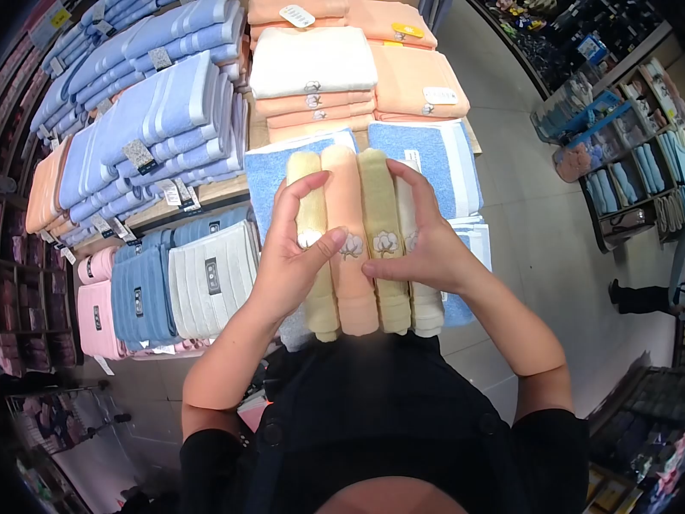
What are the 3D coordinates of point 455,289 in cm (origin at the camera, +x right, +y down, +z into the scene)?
(10.0, 2.9, 21.7)

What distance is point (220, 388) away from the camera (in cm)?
24.7

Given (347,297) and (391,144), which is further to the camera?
(391,144)

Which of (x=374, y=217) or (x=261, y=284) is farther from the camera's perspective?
(x=374, y=217)

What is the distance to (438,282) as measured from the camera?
0.218 metres

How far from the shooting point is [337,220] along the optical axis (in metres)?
0.242

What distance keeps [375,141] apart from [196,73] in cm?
29.9

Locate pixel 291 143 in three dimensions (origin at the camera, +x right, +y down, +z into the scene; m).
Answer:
(-0.084, -0.182, 0.394)

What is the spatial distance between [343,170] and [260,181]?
204mm

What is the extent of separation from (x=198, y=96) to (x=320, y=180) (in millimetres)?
210

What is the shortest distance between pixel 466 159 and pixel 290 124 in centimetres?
31.0

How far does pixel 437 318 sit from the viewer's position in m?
0.250

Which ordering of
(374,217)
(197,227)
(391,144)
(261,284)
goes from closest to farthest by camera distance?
(261,284) → (374,217) → (391,144) → (197,227)

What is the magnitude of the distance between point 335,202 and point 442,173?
0.820ft

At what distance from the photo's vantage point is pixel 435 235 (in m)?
0.223

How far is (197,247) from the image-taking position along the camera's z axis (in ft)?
1.398

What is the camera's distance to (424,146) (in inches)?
15.70

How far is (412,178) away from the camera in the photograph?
0.771 ft

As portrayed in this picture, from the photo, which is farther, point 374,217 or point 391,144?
point 391,144

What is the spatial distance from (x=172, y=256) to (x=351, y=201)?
377 mm

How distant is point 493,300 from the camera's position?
215 millimetres

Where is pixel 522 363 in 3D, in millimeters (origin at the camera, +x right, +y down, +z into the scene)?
(213, 129, 242)

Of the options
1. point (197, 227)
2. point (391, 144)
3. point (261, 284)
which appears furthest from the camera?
point (197, 227)
